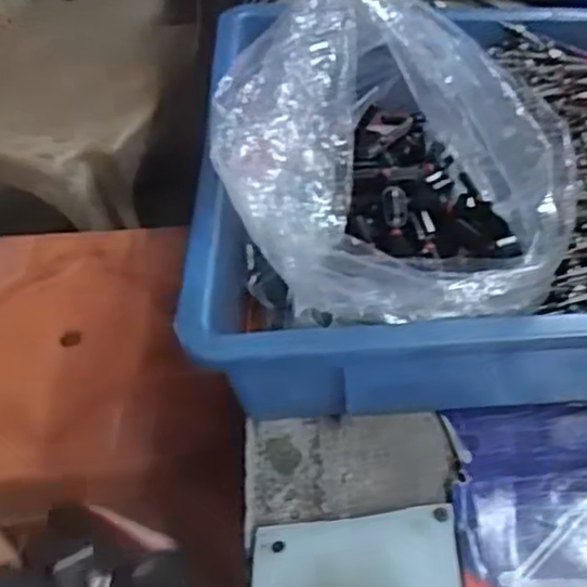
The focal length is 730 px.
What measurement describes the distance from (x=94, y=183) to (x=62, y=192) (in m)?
0.04

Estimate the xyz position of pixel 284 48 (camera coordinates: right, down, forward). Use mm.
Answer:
(0, -122, 401)

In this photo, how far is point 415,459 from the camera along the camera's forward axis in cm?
36.6

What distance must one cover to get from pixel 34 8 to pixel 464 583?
1.19 metres

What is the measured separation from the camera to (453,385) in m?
0.36

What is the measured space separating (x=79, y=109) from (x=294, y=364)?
851mm

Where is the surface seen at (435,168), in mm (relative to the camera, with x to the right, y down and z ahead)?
(87, -73, 438)

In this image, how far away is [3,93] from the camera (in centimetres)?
112.7

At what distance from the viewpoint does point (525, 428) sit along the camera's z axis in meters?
0.37

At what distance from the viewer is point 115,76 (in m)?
1.13

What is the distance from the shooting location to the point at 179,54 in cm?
112.1

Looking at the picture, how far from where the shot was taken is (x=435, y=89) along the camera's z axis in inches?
16.97

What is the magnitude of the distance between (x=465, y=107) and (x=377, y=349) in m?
0.17

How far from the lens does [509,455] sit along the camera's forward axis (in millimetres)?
358

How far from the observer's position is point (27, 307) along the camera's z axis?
73.2 centimetres

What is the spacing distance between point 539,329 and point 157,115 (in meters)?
0.79

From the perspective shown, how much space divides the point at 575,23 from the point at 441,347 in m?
0.30

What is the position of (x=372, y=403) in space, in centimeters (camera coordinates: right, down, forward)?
(4.2, 5.8, 37.4)
